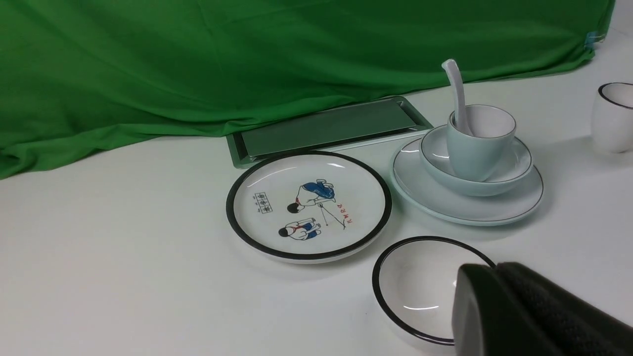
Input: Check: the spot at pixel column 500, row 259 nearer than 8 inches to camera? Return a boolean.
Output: False
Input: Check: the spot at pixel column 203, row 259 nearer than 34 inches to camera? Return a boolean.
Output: True
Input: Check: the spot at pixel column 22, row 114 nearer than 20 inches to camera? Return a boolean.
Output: False
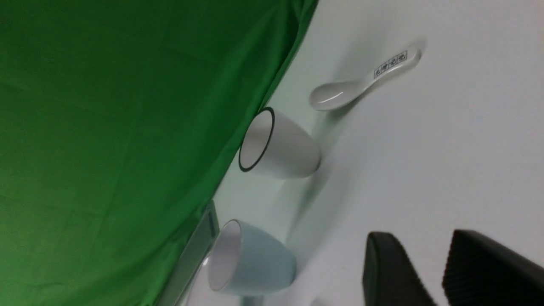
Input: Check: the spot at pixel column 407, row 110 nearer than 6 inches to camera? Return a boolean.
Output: False
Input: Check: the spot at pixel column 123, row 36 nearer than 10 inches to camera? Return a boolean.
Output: False
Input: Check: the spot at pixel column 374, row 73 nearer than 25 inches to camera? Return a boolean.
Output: True
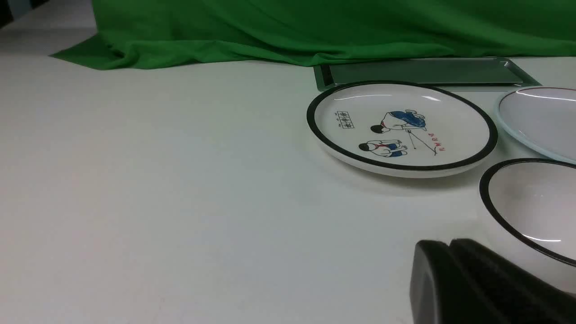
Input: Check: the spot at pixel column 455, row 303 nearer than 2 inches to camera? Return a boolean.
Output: False
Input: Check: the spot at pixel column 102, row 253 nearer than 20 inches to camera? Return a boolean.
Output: True
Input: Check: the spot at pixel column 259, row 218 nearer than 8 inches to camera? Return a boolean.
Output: False
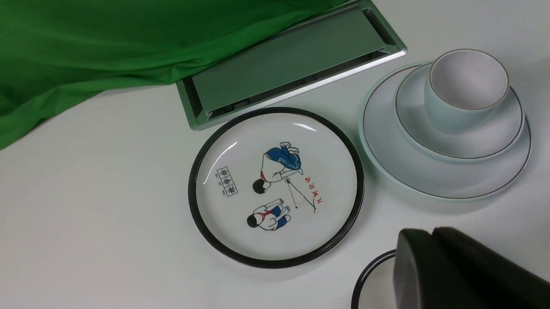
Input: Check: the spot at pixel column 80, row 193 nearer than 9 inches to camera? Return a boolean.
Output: False
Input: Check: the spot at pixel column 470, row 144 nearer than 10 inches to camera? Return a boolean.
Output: False
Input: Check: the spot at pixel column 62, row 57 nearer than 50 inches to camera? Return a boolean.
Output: True
